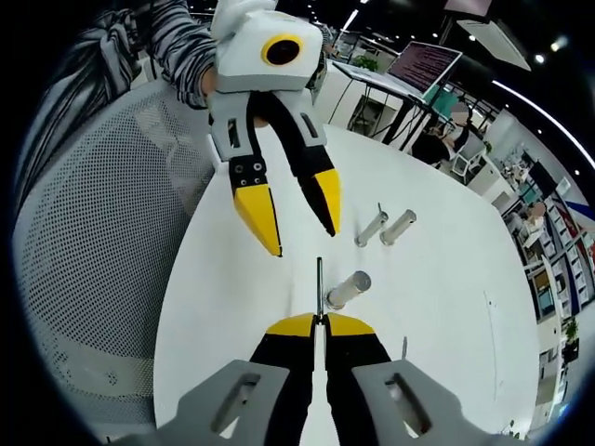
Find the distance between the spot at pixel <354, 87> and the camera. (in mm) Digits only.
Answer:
1473
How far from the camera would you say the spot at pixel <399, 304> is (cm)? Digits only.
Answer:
22.9
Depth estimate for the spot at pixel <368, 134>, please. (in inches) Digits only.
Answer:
82.8
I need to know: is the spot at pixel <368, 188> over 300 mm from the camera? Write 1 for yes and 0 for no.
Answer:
1
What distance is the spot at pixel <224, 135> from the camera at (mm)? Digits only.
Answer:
112
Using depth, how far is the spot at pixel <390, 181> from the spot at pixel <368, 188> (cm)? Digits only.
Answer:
8.0
